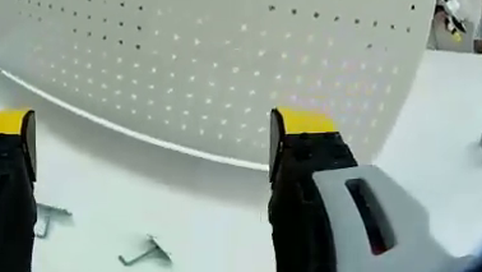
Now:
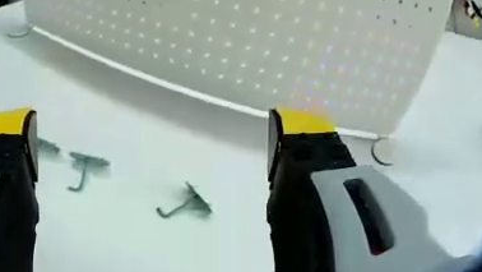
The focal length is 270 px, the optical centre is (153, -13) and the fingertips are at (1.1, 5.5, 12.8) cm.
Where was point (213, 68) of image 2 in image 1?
[196, 109]
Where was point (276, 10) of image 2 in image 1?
[245, 50]
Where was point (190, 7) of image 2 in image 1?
[167, 46]
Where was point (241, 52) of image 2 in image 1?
[222, 92]
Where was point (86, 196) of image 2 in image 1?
[51, 242]
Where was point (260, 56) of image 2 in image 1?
[237, 95]
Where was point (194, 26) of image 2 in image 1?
[173, 66]
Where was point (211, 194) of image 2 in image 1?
[170, 245]
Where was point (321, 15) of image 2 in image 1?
[292, 53]
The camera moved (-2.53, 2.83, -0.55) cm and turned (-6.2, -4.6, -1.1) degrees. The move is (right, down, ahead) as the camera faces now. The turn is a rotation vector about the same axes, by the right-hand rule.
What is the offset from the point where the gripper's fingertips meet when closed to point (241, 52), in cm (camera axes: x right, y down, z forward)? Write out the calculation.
In image 1: (222, 92)
Lens distortion: too large to triangulate
Depth ≈ 32.8 cm
Right of the camera ≈ 11.4 cm
Down from the camera ≈ 8.4 cm
Offset = (right, down, depth) − fingertips = (11.4, 8.4, 32.8) − (1.1, 5.5, 12.8) = (10.3, 2.9, 20.0) cm
Between the fingers? no
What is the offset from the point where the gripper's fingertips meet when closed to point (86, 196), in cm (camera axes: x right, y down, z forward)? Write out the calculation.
In image 1: (51, 242)
Lens distortion: too large to triangulate
Depth ≈ 20.0 cm
Right of the camera ≈ -6.6 cm
Down from the camera ≈ 20.4 cm
Offset = (right, down, depth) − fingertips = (-6.6, 20.4, 20.0) − (1.1, 5.5, 12.8) = (-7.7, 14.9, 7.2) cm
Between the fingers? no
